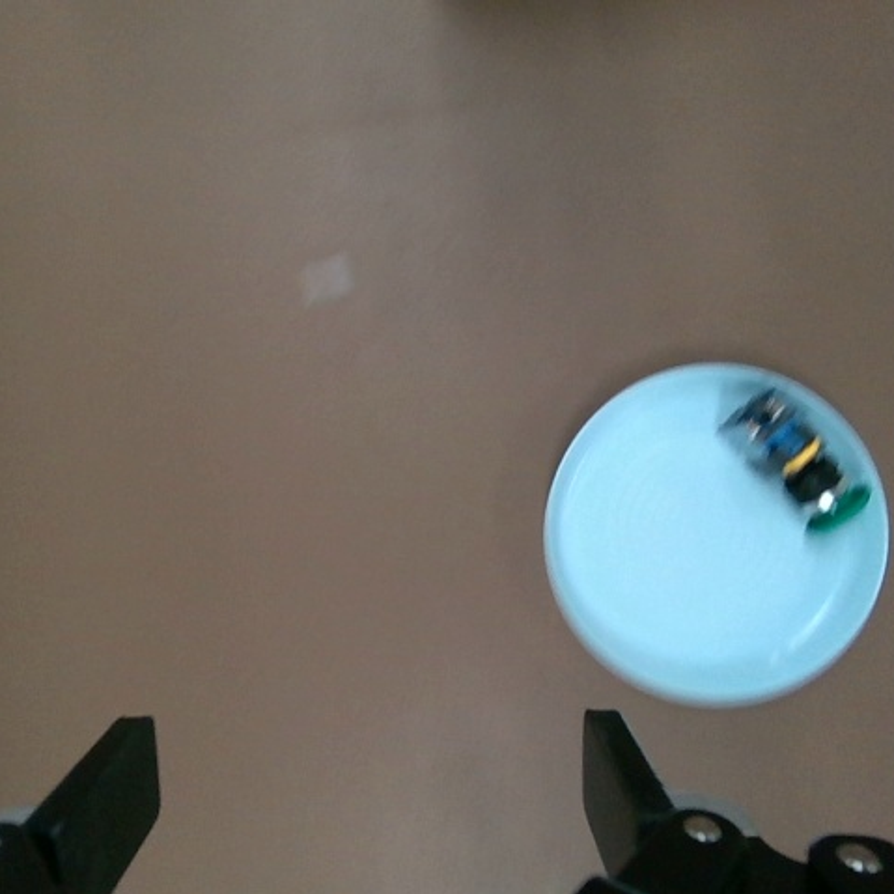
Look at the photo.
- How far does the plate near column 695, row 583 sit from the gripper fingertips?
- Roughly 12.0 inches.
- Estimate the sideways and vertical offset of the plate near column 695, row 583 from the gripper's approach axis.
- Right 6.6 inches, down 1.3 inches.
